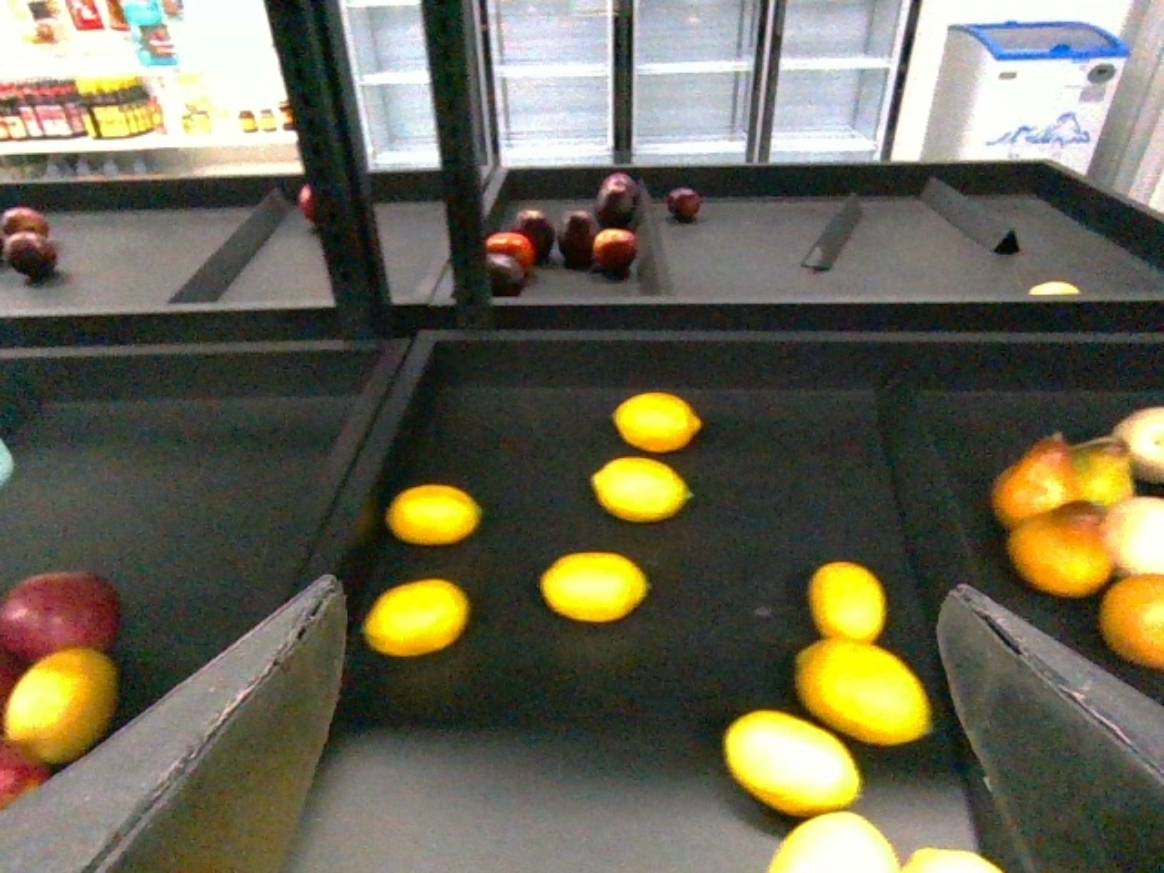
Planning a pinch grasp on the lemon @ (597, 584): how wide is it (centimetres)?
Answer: The lemon @ (597, 584): about 5.9 centimetres.
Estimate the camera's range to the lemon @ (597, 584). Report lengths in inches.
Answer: Looks like 24.0 inches.
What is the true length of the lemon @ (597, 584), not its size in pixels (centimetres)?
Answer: Roughly 9.2 centimetres at its longest.
